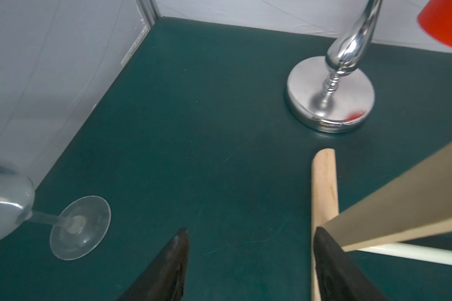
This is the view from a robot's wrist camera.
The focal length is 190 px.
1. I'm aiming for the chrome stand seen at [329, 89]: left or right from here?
right
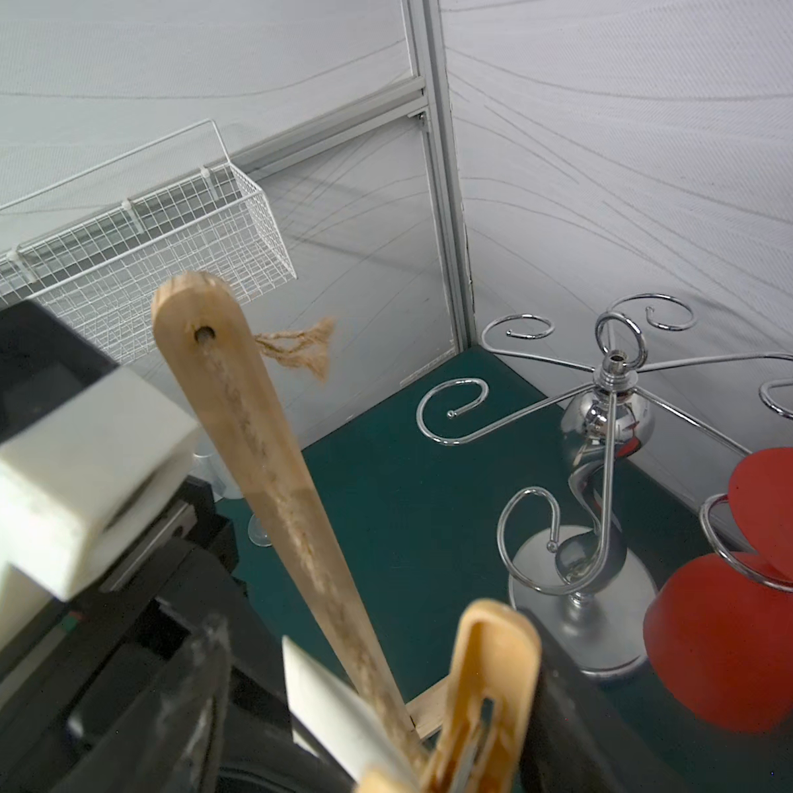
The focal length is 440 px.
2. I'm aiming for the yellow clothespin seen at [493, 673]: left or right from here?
right
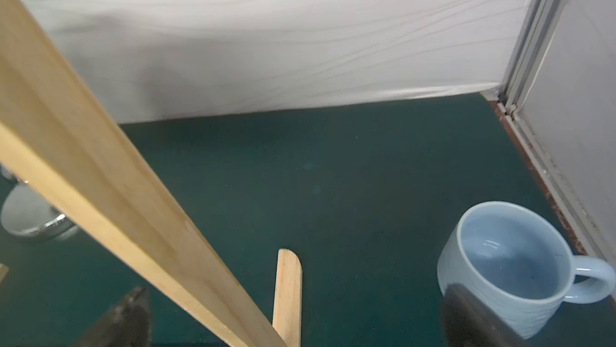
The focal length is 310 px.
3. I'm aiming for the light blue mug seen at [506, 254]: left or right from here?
right
